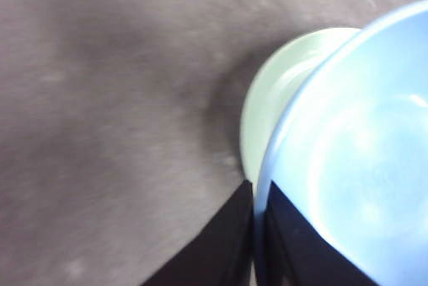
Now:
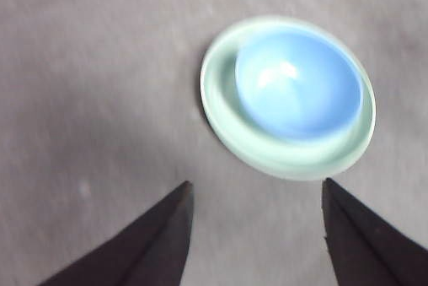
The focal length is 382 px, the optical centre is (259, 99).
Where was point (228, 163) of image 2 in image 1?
hidden
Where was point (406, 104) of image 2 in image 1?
out of view
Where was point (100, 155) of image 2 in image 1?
[99, 218]
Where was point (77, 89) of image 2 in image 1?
[76, 114]
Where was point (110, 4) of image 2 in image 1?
out of view
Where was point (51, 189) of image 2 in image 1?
[32, 265]
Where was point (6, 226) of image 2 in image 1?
out of view
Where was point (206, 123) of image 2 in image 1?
[243, 175]
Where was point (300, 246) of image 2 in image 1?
out of view
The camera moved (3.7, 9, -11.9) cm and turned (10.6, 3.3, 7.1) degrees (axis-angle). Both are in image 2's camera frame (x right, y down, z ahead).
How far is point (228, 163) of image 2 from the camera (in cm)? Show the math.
Same point in image 1: hidden, so can't triangulate
Depth by eye: about 38.6 cm
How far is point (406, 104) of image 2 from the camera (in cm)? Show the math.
Same point in image 1: out of view, so can't triangulate
Depth by eye: about 48.4 cm
